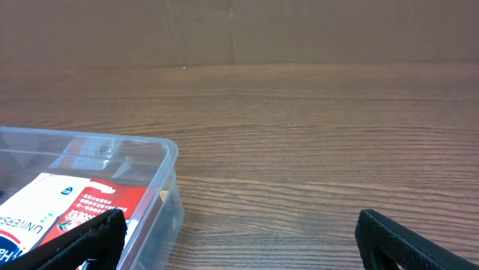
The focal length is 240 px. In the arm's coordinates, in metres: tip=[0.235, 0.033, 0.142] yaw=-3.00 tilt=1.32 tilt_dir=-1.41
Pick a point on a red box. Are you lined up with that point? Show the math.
Red box: pixel (82, 206)
Spot straight below the gripper: below the image
Offset right in the image ≈ -0.163 m
Offset up in the image ≈ 0.088 m
Image right, in the arm's axes = (cos(yaw), sin(yaw)) = (cos(-3.00), sin(-3.00)) = (-0.990, -0.141)
Image up, in the arm's axes = (-sin(yaw), cos(yaw)) = (0.141, -0.990)
Move = offset right × image right + offset up × image up = -0.163 × (-0.990, -0.141) + 0.088 × (0.141, -0.990) = (0.174, -0.064) m
Target = tip + move = (0.235, 0.033) + (0.174, -0.064) = (0.409, -0.031) m
Distance to move = √(0.174² + (-0.064)²) = 0.185 m
Lined up (within 0.02 m)? 0.185 ≥ 0.02, so no
